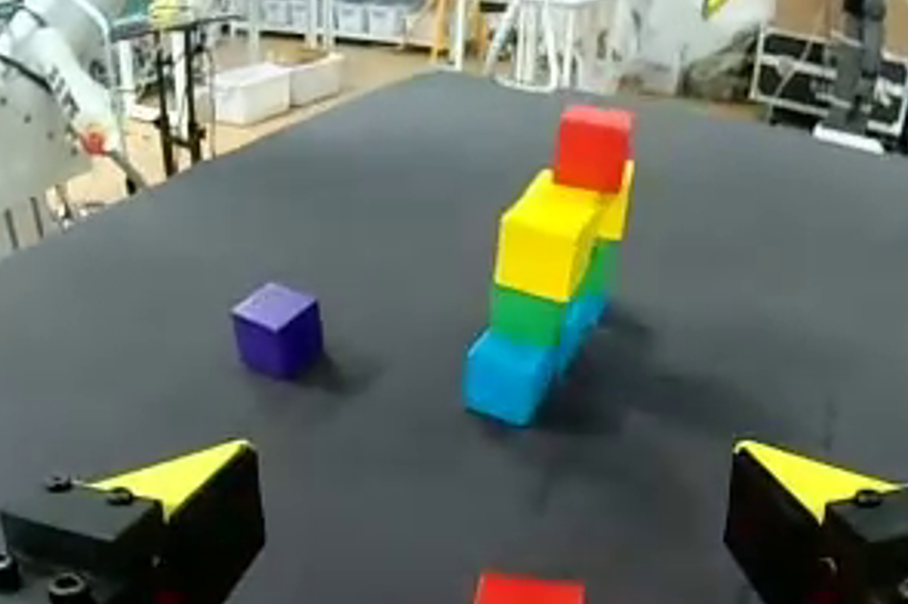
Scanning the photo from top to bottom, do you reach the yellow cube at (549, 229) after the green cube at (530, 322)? no
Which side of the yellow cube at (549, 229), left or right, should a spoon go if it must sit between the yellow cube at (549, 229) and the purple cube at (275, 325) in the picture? left
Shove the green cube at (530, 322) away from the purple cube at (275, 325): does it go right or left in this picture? right
